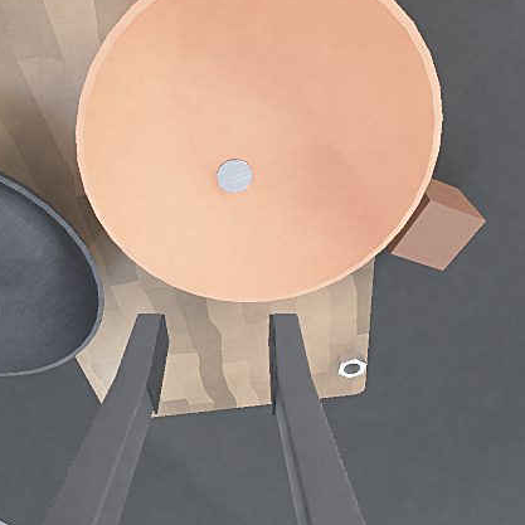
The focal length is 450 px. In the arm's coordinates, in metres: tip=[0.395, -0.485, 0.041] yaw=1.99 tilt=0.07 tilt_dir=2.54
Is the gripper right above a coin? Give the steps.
Coin: pixel (234, 175)
Where the gripper would land: (215, 164)
Error right in the image ≈ 0.011 m
Error up in the image ≈ -0.006 m
Image right, in the arm's axes = (cos(yaw), sin(yaw)) = (cos(1.99), sin(1.99)) = (-0.407, 0.913)
Image up, in the arm's axes = (-sin(yaw), cos(yaw)) = (-0.913, -0.407)
Move = error right * image right + error up * image up = 0.011 * (-0.407, 0.913) + (-0.006) * (-0.913, -0.407) = (0.001, 0.012) m
Target = tip + move = (0.395, -0.485) + (0.001, 0.012) = (0.396, -0.473) m
Distance to move = sqrt(0.001^2 + 0.012^2) = 0.012 m
Lined up (within 0.02 m)? 0.012 < 0.02, so yes
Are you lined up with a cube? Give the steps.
Cube: pixel (437, 227)
Where the gripper would land: (215, 164)
Error right in the image ≈ 0.114 m
Error up in the image ≈ -0.026 m
Image right, in the arm's axes = (cos(yaw), sin(yaw)) = (cos(1.99), sin(1.99)) = (-0.407, 0.913)
Image up, in the arm's axes = (-sin(yaw), cos(yaw)) = (-0.913, -0.407)
Move = error right * image right + error up * image up = 0.114 * (-0.407, 0.913) + (-0.026) * (-0.913, -0.407) = (-0.023, 0.115) m
Target = tip + move = (0.395, -0.485) + (-0.023, 0.115) = (0.372, -0.370) m
Distance to move = sqrt((-0.023)^2 + 0.115^2) = 0.117 m
Lined up (within 0.02 m)? 0.117 >= 0.02, so no
